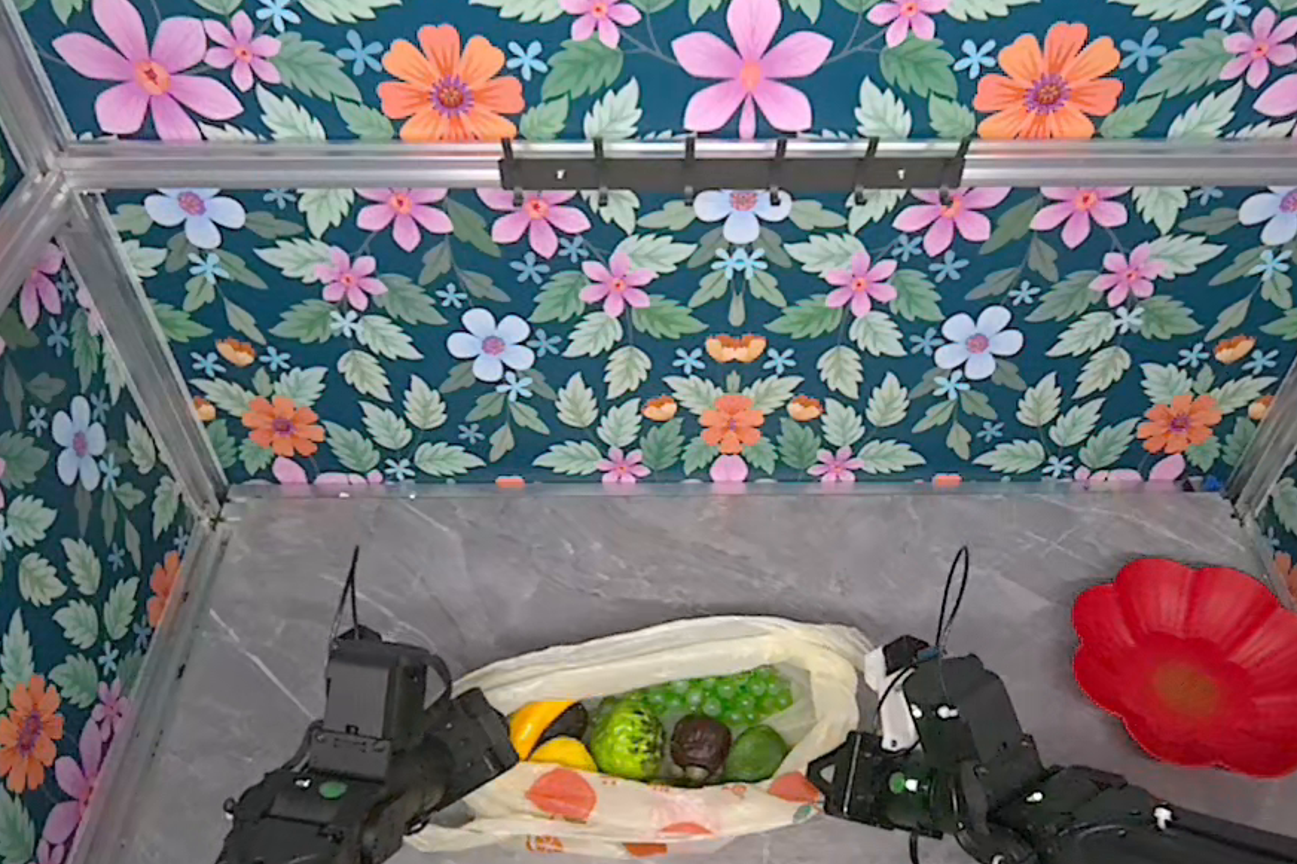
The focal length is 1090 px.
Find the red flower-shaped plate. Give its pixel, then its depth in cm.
(1208, 666), 108.7 cm
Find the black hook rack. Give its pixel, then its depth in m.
(872, 173), 0.935 m
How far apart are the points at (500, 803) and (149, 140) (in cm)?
64.7
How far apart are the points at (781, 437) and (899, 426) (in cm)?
13.0
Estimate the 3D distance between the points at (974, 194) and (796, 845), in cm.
61.4
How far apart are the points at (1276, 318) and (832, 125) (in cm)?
51.4
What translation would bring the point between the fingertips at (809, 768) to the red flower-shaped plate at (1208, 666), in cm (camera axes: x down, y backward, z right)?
-7.2, -17.6, 41.9
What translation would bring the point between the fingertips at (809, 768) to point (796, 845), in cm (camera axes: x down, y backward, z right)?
7.8, -5.6, -0.5
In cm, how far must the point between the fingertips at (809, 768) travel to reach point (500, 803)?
25.8
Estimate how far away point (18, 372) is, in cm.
93.6
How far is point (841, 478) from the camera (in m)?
1.258
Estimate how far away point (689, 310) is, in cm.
109.1
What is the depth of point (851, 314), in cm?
110.1
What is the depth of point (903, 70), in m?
0.904
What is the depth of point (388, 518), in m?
1.219
